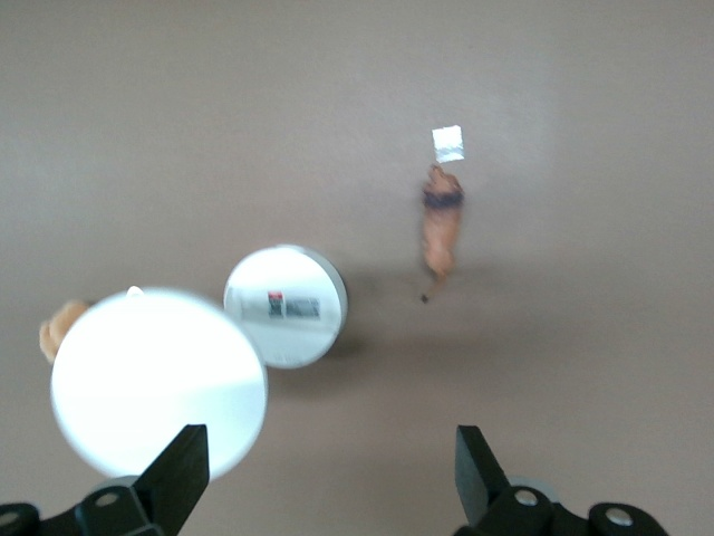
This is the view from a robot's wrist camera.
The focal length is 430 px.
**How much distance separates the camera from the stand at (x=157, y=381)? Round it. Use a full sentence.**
The stand at (x=157, y=381) appears at a camera distance of 9 inches.

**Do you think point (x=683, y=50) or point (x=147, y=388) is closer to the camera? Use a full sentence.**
Looking at point (x=683, y=50) and point (x=147, y=388), what sits nearer the lens is point (x=147, y=388).

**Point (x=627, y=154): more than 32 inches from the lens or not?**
no

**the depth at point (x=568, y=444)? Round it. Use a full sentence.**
Seen from the camera, point (x=568, y=444) lies at a depth of 17 inches.

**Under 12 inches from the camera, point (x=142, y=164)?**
no

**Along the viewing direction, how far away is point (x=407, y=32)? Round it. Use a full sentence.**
Point (x=407, y=32) has a depth from the camera of 16 inches.

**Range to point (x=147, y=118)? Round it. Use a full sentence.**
In this image, the depth of point (x=147, y=118) is roughly 17 inches.

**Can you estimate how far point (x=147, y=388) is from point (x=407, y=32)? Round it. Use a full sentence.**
From point (x=407, y=32) to point (x=147, y=388) it is 14 inches.

